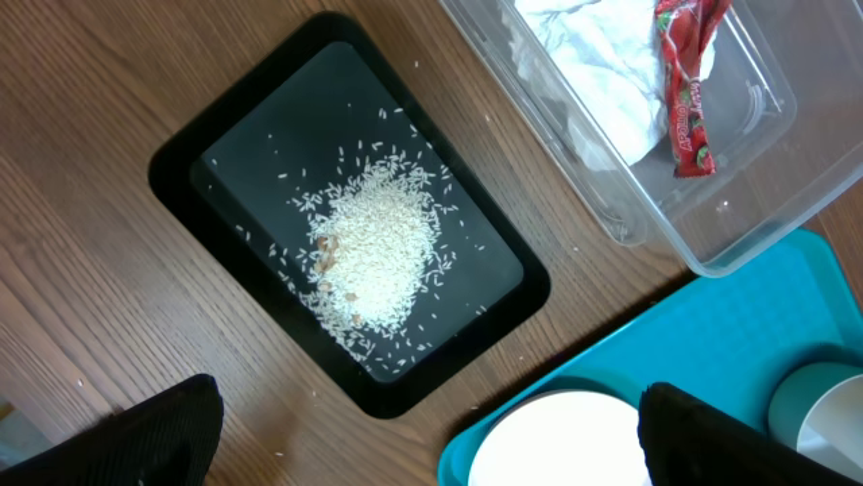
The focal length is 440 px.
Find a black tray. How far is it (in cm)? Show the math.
Position in the image: (274, 128)
Endpoints: (235, 85), (471, 359)
Size in pixels = sqrt((471 - 235)^2 + (359 - 85)^2) = 362 px
True size ≈ 29.7 cm
Depth = focal length * true size / size in pixels = 440 * 29.7 / 362 = 36.1 cm
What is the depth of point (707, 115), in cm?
36.3
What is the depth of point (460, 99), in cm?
34.9
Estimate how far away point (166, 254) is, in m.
0.355
